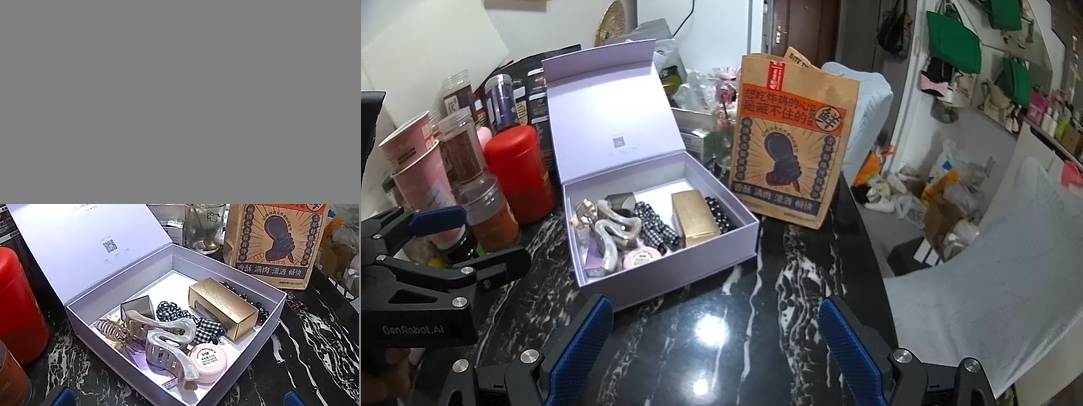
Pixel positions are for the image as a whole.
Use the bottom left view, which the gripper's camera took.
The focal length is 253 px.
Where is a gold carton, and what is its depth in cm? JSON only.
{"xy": [222, 308], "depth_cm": 34.1}
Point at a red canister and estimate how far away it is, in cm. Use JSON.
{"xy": [2, 300], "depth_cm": 24.7}
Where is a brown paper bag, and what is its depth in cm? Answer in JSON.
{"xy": [277, 221], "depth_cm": 35.5}
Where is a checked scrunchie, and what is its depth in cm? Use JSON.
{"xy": [174, 310], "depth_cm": 35.8}
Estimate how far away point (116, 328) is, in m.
0.304
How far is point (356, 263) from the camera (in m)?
1.369
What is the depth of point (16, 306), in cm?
26.8
